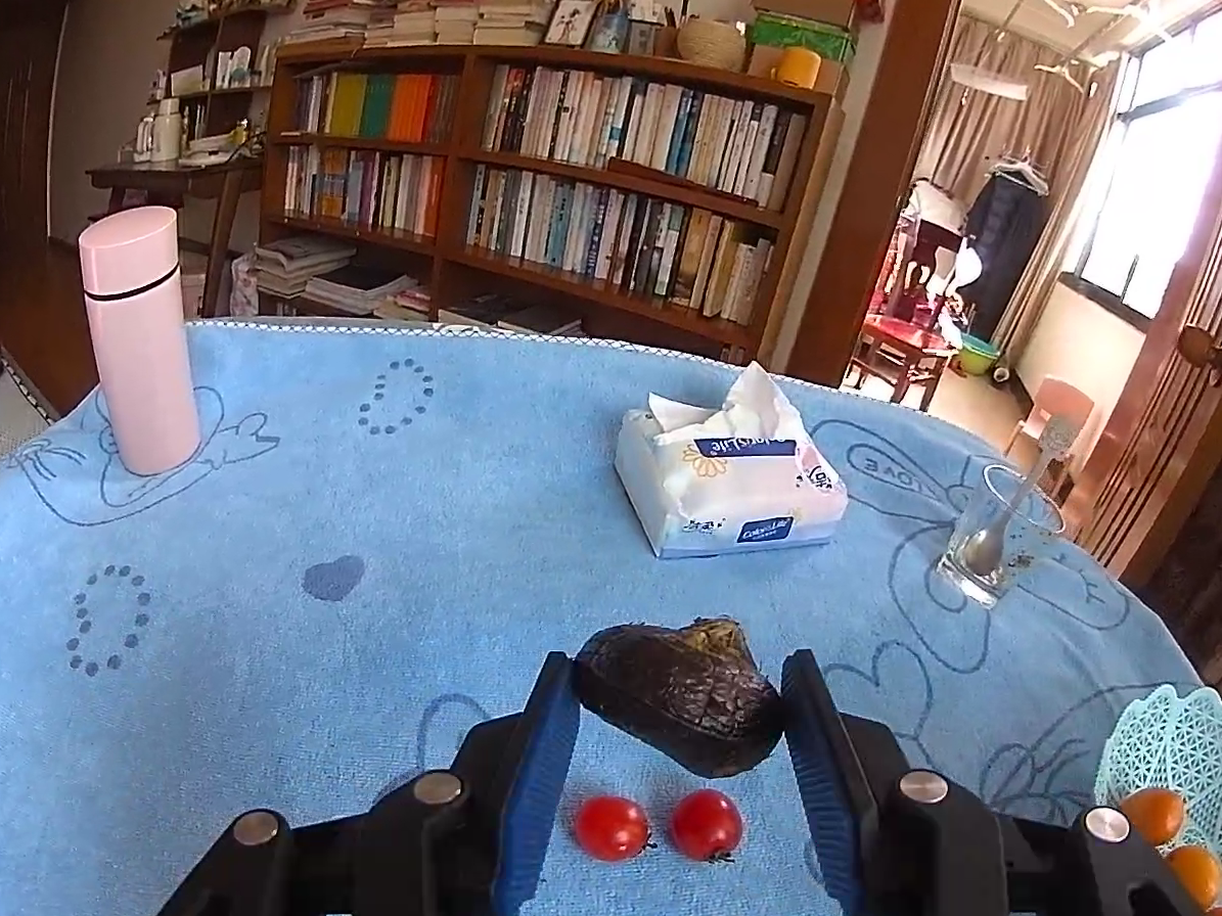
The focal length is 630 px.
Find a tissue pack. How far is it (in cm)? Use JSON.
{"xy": [734, 475], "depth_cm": 35.6}
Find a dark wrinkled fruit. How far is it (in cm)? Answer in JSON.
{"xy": [688, 688], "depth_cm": 10.5}
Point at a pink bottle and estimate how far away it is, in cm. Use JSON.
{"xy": [143, 411], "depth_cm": 27.1}
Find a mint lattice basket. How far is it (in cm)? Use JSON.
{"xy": [1194, 743], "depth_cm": 27.0}
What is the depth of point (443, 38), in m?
1.089
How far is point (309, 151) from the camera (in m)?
1.412
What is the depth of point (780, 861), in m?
0.226
